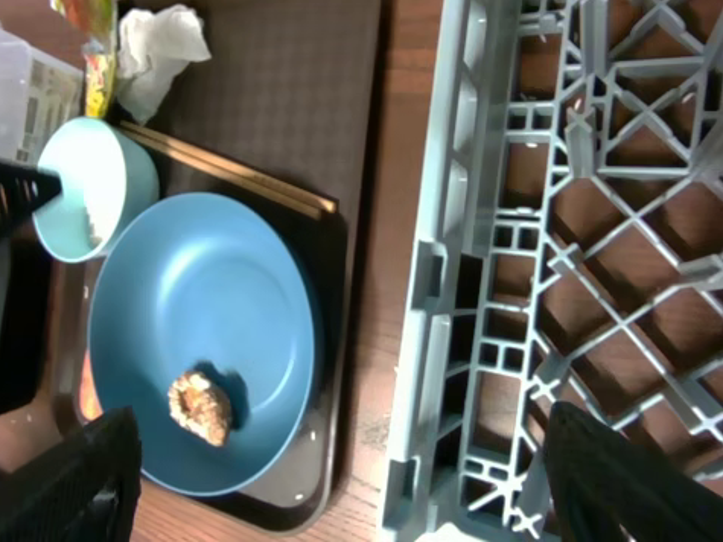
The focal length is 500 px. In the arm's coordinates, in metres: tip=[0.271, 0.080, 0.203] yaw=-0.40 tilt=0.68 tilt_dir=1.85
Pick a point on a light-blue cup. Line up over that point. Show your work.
Light-blue cup: pixel (102, 166)
Going straight down, the gripper lands at: (514, 356)
Error right in the picture ≈ -0.350 m
Error up in the picture ≈ 0.150 m
Picture right, in the arm's axes = (cos(yaw), sin(yaw)) = (cos(-0.40), sin(-0.40)) = (0.921, -0.389)
Picture up, in the arm's axes = (-sin(yaw), cos(yaw)) = (0.389, 0.921)
Move = error right × picture right + error up × picture up = -0.350 × (0.921, -0.389) + 0.150 × (0.389, 0.921) = (-0.264, 0.274) m
Goal = tip + move = (0.271, 0.080) + (-0.264, 0.274) = (0.007, 0.354) m
Length of the move = √((-0.264)² + 0.274²) = 0.380 m
Lined up before moving (within 0.02 m)? 0.380 ≥ 0.02, so no
